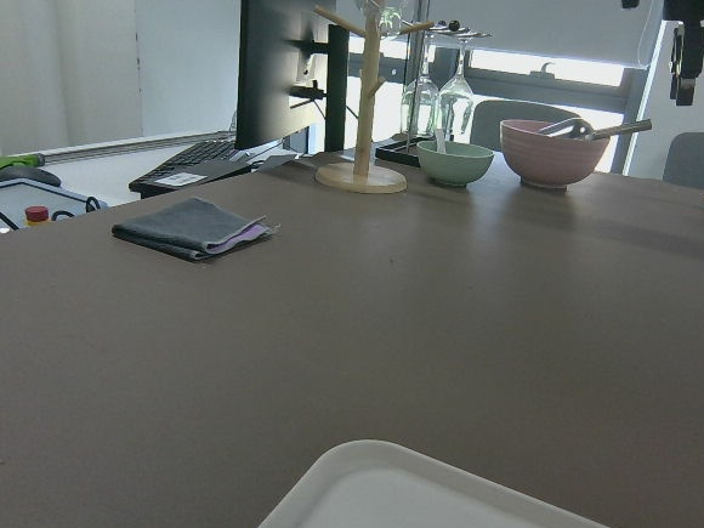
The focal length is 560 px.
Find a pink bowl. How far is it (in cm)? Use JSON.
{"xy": [546, 162], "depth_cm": 96.1}
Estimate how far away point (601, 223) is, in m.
0.832
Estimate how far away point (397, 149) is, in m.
1.169
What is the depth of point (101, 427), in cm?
32.7
